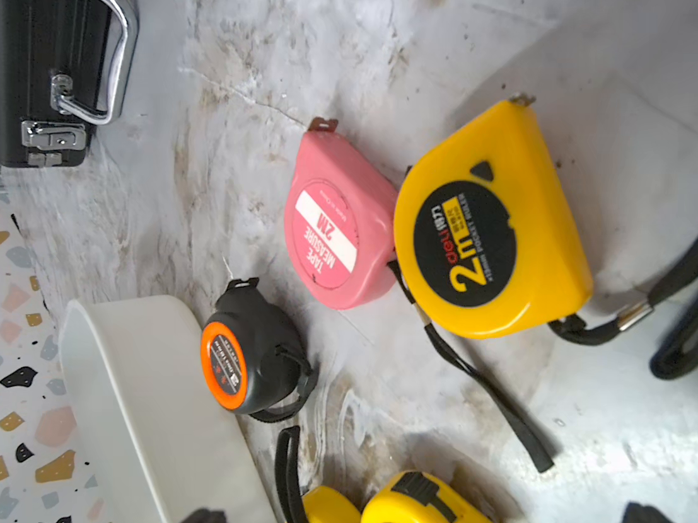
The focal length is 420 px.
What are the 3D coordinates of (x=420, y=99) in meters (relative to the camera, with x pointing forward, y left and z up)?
(0.157, -0.028, 0.055)

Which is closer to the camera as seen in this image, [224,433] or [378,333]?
[378,333]

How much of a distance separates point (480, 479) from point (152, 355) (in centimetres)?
23.3

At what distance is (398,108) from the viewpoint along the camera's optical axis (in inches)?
6.51

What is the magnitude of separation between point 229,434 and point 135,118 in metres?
0.229

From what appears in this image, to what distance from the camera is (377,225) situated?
0.520 ft

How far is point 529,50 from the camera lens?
0.124 meters

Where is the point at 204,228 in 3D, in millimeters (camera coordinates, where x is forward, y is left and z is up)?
(309, 92, 19)

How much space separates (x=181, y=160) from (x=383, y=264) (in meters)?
0.205

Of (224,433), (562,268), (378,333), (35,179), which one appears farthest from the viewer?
(35,179)

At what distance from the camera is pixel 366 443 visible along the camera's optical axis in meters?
0.219

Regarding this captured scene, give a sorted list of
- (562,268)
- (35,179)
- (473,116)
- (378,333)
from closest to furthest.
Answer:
(562,268)
(473,116)
(378,333)
(35,179)

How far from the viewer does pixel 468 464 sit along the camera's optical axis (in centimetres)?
16.8

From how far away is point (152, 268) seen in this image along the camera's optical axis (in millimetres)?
398

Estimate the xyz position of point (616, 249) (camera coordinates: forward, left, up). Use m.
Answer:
(0.112, -0.078, 0.003)

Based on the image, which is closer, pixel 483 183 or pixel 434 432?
pixel 483 183

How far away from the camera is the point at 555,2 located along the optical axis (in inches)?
4.55

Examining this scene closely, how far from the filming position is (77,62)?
36.9 cm

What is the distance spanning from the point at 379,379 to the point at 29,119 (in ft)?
1.170

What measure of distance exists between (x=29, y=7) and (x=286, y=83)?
8.44 inches

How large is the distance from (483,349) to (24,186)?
29.89 inches

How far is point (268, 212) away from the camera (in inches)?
9.76

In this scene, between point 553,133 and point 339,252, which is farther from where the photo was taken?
point 339,252
